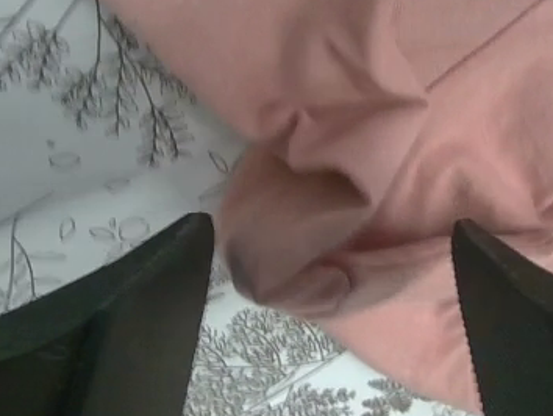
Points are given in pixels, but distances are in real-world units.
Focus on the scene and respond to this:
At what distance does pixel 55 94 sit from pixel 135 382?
8.0 cm

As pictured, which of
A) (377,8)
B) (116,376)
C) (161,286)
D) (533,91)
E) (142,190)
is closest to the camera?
(116,376)

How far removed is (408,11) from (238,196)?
70mm

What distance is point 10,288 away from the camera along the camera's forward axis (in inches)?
6.90

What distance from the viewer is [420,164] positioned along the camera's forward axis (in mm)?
189

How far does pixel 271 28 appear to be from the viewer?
0.155 meters

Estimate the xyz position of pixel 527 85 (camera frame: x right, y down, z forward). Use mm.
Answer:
(83, -40, 193)

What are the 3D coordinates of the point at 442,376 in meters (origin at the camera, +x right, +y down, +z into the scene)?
(0.071, 0.071, 0.261)

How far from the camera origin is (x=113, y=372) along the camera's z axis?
90 mm

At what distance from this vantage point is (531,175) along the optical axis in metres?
0.203

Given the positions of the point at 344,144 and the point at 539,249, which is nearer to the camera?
the point at 344,144

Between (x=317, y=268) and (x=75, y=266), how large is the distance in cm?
6.8

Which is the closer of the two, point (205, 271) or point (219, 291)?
point (205, 271)

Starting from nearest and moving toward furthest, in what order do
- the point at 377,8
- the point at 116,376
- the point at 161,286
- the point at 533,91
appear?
the point at 116,376, the point at 161,286, the point at 377,8, the point at 533,91

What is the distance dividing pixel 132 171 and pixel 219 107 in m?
0.029

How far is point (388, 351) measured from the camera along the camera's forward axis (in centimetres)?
24.0

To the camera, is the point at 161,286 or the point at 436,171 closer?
the point at 161,286

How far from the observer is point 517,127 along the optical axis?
0.649ft

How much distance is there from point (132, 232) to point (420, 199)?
8.8 cm

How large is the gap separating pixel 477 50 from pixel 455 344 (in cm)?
13.1

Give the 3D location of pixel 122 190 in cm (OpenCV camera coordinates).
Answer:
(-4.1, -0.5, 17.1)

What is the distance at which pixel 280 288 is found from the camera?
0.563ft

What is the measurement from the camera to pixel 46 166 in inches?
6.27
